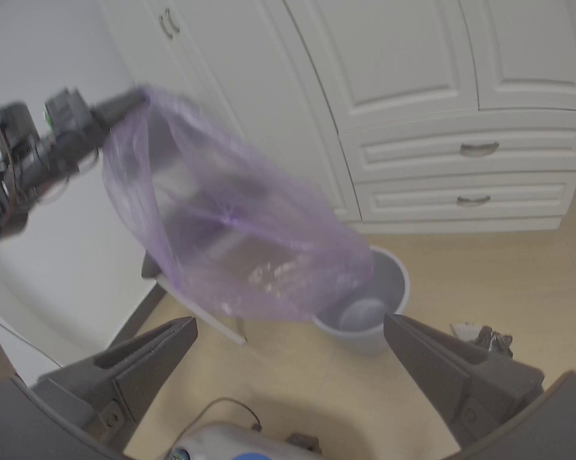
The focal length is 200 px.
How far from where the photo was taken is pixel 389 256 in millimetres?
432

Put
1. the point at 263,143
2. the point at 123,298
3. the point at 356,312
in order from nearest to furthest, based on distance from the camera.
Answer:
1. the point at 356,312
2. the point at 263,143
3. the point at 123,298

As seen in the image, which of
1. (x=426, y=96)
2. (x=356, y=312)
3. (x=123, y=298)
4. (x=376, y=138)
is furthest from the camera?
(x=123, y=298)

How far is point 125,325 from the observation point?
2.804 ft

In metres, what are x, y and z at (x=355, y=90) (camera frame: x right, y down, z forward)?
(0.181, -0.366, 0.453)

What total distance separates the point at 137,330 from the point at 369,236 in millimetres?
1295

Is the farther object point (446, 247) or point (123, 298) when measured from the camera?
point (123, 298)

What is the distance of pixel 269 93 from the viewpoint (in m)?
0.549

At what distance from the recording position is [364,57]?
382 mm

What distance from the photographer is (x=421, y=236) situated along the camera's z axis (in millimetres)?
698

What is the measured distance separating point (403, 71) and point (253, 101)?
1.501 ft

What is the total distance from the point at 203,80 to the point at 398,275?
85.5cm

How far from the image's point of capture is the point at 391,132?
19.29 inches

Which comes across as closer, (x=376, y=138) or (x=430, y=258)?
(x=376, y=138)

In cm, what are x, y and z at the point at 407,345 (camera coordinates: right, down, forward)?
(5.1, 5.0, 7.3)

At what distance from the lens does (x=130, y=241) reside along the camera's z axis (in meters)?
0.921

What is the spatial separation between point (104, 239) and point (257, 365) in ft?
3.034

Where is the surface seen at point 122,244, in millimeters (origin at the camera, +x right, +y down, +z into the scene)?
(-863, 86, 882)

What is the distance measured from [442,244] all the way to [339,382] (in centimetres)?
57.3

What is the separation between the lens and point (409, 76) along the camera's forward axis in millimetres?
370

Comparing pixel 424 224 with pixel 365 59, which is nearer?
pixel 365 59

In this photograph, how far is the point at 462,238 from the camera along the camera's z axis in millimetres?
601

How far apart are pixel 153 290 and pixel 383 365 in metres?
1.169
